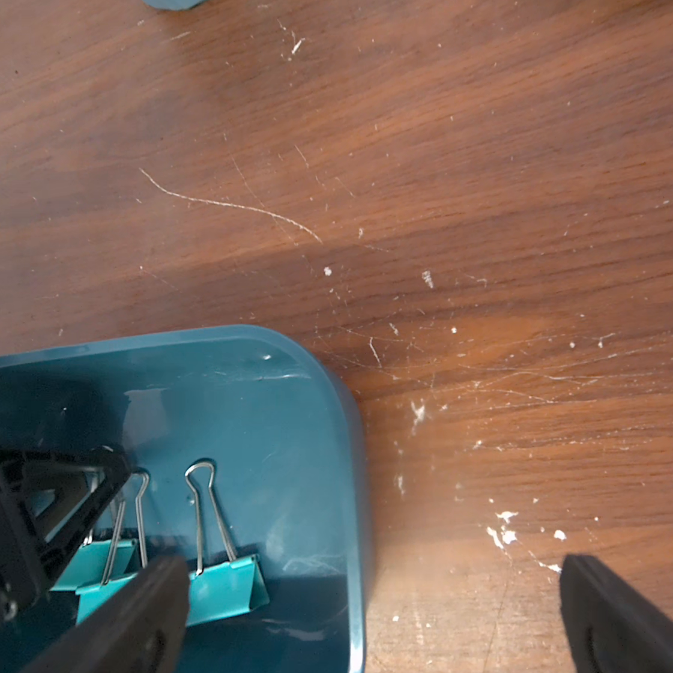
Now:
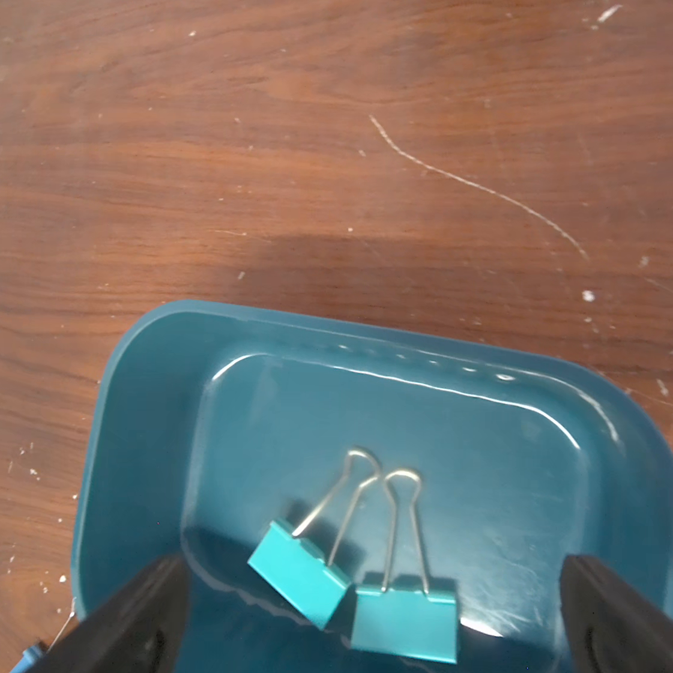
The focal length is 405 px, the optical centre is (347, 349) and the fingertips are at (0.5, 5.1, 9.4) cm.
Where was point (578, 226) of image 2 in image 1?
[309, 217]
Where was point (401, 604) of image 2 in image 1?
[214, 578]
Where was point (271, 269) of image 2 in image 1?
[84, 319]
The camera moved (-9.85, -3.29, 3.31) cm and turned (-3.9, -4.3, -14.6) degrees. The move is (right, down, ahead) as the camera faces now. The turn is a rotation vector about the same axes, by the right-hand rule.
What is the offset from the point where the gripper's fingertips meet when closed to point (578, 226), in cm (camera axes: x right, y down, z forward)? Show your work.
Same point in image 1: (309, 217)
Lens distortion: small
Corrected for the turn = (309, 217) rotated by (3.9, 4.3, 14.6) degrees = (377, 185)
Shift in x = 377 - 578 = -201 px
Pixels from centre = 377 - 347 = 30 px
Depth = (focal length * move right - pixels from centre * move ahead) / shift = (405 * (-9.85) - 30 * 3.31) / (-201) = (-3989.25 - 99.3) / (-201) = -4088.55 / (-201) = 20.3 cm
Right of the camera ~ 11.6 cm
Down from the camera ~ -5.8 cm
Offset = (right, down, depth) - fingertips = (11.6, -5.8, 20.3) - (0.5, 5.1, 9.4) = (11.1, -10.9, 10.9) cm
Between the fingers? no
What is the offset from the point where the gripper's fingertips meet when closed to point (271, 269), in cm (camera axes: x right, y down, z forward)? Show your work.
Same point in image 1: (84, 319)
Lens distortion: small
Corrected for the turn = (84, 319) rotated by (3.9, 4.3, 14.6) degrees = (141, 233)
Shift in x = 141 - 271 = -130 px
Pixels from centre = 141 - 347 = -206 px
Depth = (focal length * move right - pixels from centre * move ahead) / shift = (405 * (-9.85) - (-206) * 3.31) / (-130) = (-3989.25 - (-681.86)) / (-130) = -3307.39 / (-130) = 25.4 cm
Right of the camera ~ -4.8 cm
Down from the camera ~ -4.7 cm
Offset = (right, down, depth) - fingertips = (-4.8, -4.7, 25.4) - (0.5, 5.1, 9.4) = (-5.3, -9.8, 16.0) cm
Between the fingers? no
